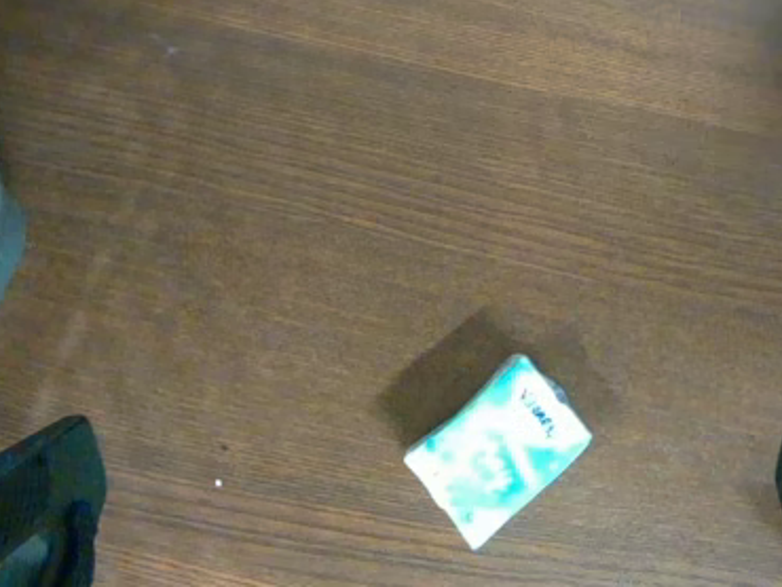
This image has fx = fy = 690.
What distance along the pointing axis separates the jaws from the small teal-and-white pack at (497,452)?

Roughly 164 millimeters

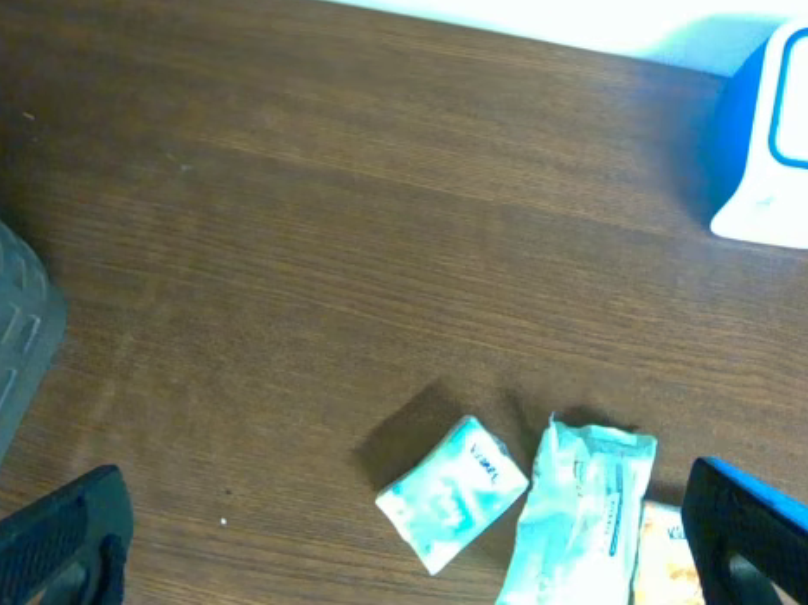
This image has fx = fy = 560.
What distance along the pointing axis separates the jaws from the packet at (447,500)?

Roughly 162 millimeters

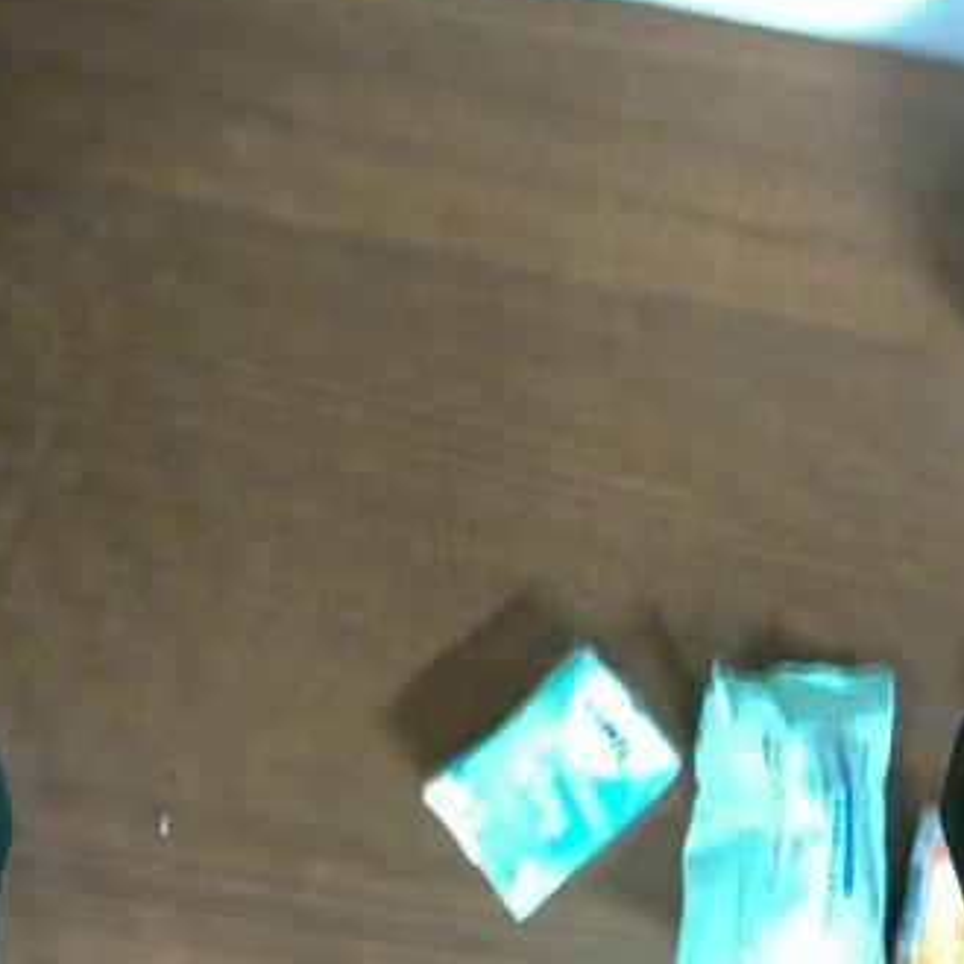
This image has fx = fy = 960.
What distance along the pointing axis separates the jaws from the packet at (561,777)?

Roughly 164 millimeters

